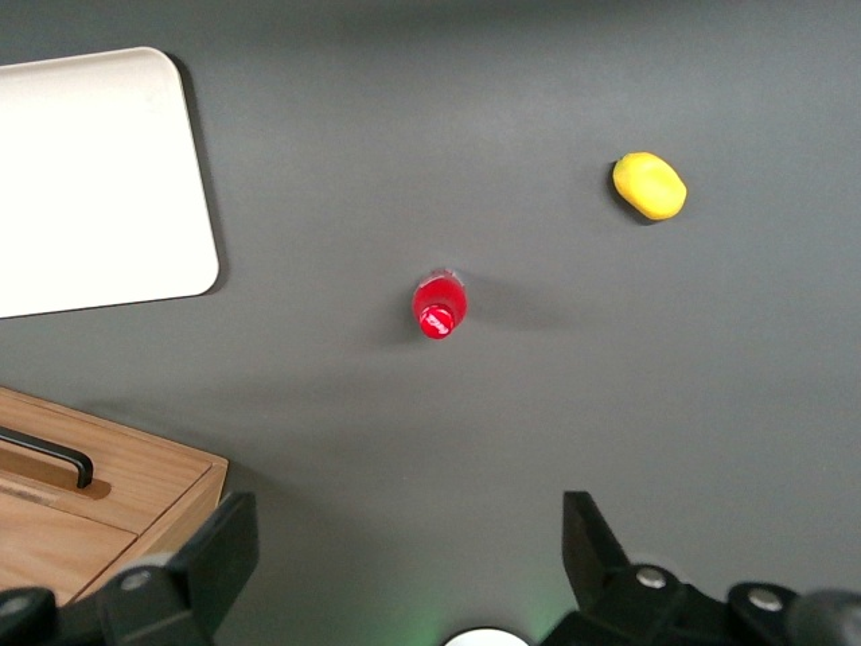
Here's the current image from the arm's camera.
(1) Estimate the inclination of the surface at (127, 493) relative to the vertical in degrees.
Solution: 2 deg
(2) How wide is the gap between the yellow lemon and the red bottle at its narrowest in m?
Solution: 0.19m
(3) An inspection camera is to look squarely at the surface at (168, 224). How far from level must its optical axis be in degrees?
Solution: 90 deg
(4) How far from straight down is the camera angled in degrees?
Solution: 11 deg
